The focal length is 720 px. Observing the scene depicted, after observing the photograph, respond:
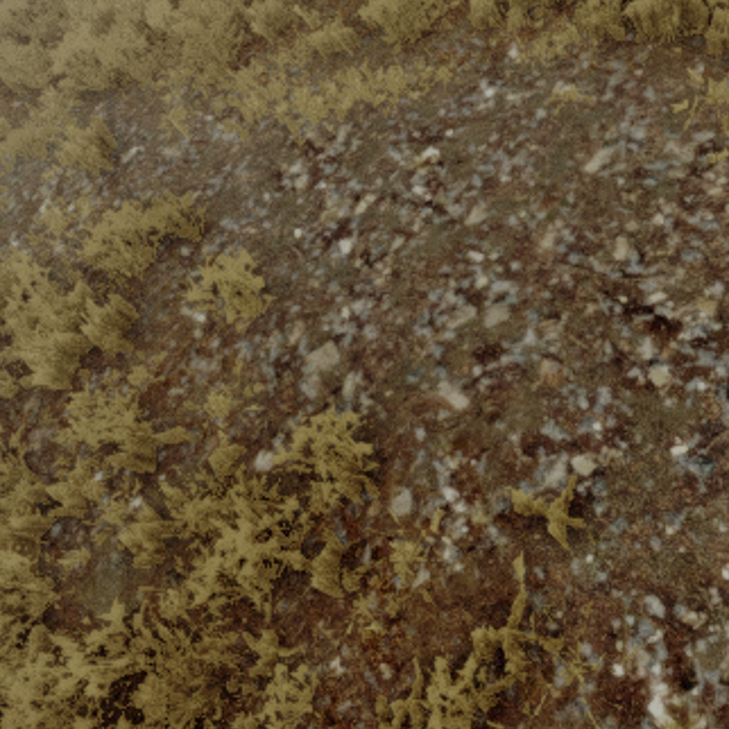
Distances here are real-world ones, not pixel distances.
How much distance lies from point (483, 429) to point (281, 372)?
1.67 metres

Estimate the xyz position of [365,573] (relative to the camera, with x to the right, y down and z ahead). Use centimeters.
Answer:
(3, 128, 465)

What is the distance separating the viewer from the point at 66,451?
6119mm

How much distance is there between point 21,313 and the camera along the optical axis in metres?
6.61

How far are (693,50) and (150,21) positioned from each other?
561 cm

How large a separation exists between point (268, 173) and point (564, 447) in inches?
148

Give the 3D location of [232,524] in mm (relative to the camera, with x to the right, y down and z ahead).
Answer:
(-828, 1011, 4927)

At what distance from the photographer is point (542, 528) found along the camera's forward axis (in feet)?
14.1

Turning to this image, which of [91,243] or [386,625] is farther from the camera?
[91,243]

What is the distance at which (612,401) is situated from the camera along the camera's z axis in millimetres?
4417

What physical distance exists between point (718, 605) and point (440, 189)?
3521 millimetres

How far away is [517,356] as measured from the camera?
4.81 m

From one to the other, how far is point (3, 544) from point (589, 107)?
17.9 ft

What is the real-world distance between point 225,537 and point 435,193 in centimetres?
302

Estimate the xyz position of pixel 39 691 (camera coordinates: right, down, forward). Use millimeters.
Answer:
(-1898, 1918, 4735)

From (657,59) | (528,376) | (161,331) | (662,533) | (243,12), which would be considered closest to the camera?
(662,533)

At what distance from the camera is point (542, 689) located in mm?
3973

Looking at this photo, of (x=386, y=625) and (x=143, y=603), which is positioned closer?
(x=386, y=625)

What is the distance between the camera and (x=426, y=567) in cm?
450

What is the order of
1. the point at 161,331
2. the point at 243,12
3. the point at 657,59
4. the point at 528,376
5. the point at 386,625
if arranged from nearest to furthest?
the point at 386,625
the point at 528,376
the point at 657,59
the point at 161,331
the point at 243,12

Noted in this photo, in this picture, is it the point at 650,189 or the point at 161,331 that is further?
the point at 161,331

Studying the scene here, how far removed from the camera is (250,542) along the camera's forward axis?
440 centimetres

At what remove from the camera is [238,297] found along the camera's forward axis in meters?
5.73
